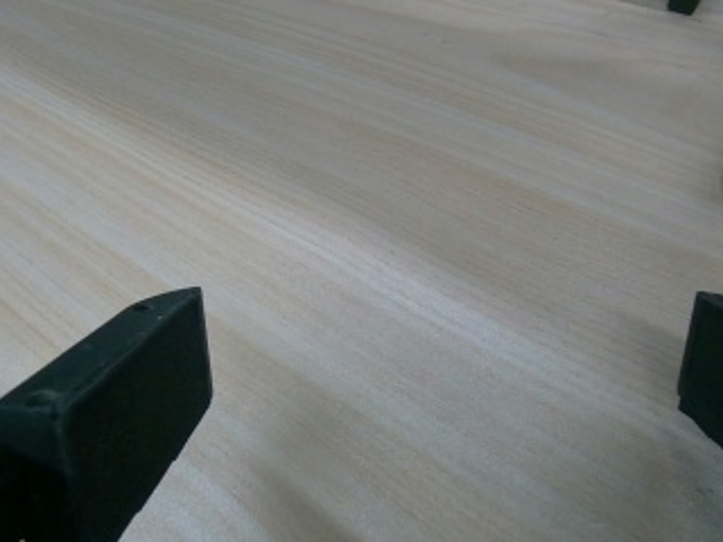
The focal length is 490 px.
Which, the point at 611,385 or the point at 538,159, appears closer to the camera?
the point at 611,385

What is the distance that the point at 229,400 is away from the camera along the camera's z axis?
117mm

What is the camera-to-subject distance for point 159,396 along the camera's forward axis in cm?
7.3

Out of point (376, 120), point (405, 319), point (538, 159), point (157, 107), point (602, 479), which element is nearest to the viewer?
point (602, 479)

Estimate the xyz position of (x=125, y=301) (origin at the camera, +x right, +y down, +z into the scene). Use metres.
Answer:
(-0.063, 0.008, 0.137)

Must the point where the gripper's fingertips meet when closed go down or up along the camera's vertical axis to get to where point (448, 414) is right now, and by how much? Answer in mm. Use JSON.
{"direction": "down", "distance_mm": 25}

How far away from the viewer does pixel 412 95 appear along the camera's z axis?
0.171 m

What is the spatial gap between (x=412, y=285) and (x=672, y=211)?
7.5cm

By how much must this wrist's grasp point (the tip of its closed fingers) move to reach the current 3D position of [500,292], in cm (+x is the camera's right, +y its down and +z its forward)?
(1.8, -0.1, 1.1)

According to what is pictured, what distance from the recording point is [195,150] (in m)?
0.170

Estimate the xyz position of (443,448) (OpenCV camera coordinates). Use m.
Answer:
(0.018, 0.038, 0.103)

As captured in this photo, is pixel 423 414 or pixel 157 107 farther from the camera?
pixel 157 107

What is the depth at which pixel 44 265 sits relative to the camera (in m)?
0.149

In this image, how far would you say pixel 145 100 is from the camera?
19.0 centimetres

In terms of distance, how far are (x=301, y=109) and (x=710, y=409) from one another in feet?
0.489

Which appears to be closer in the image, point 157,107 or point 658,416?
point 658,416

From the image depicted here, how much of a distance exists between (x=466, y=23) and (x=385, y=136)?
0.072 meters

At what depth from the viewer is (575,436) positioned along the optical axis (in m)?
0.100

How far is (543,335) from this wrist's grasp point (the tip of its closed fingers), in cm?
2.8

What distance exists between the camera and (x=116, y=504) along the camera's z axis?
65mm

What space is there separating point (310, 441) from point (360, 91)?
12.3 centimetres

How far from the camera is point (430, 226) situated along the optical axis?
5.41 inches

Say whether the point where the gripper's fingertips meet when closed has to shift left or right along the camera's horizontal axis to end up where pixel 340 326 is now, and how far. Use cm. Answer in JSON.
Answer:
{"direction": "left", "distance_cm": 2.3}

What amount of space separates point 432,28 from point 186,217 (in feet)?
0.400

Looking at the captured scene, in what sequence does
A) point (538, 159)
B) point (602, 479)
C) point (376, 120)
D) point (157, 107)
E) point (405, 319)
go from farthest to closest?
point (157, 107) > point (376, 120) > point (538, 159) > point (405, 319) > point (602, 479)

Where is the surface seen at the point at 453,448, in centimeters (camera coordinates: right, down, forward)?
(2.0, 3.8, 10.3)

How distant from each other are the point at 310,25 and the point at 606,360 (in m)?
0.174
